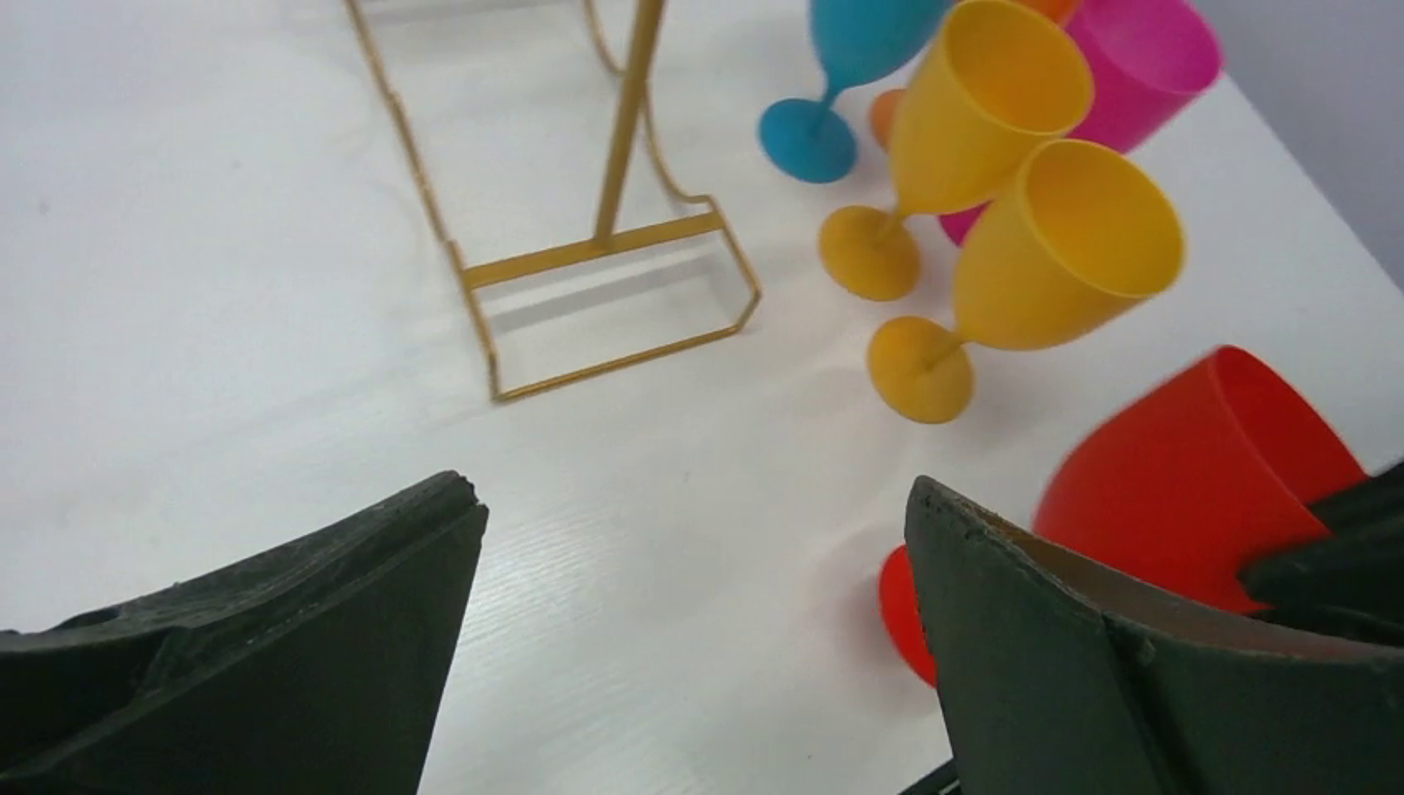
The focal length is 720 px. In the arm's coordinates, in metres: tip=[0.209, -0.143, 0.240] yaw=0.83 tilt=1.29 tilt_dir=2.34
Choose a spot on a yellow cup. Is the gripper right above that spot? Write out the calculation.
Yellow cup: at (1055, 269)
Going straight down, the gripper lands at: (599, 613)
Error right in the image ~ 0.168 m
Error up in the image ~ 0.128 m
Image right, in the arm's axes = (cos(yaw), sin(yaw)) = (cos(0.83), sin(0.83)) = (0.675, 0.738)
Image up, in the arm's axes = (-sin(yaw), cos(yaw)) = (-0.738, 0.675)
Move = error right * image right + error up * image up = 0.168 * (0.675, 0.738) + 0.128 * (-0.738, 0.675) = (0.019, 0.210) m
New position = tip + move = (0.209, -0.143) + (0.019, 0.210) = (0.228, 0.067) m
Distance to move = sqrt(0.019**2 + 0.210**2) = 0.211 m
Lined up (within 0.02 m)? 0.211 >= 0.02, so no
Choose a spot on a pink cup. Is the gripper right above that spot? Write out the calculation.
Pink cup: at (1148, 42)
Going straight down, the gripper lands at: (599, 613)
Error right in the image ~ 0.279 m
Error up in the image ~ 0.310 m
Image right, in the arm's axes = (cos(yaw), sin(yaw)) = (cos(0.83), sin(0.83)) = (0.675, 0.738)
Image up, in the arm's axes = (-sin(yaw), cos(yaw)) = (-0.738, 0.675)
Move = error right * image right + error up * image up = 0.279 * (0.675, 0.738) + 0.310 * (-0.738, 0.675) = (-0.040, 0.415) m
New position = tip + move = (0.209, -0.143) + (-0.040, 0.415) = (0.169, 0.272) m
Distance to move = sqrt((-0.040)**2 + 0.415**2) = 0.417 m
Lined up (within 0.02 m)? 0.417 >= 0.02, so no
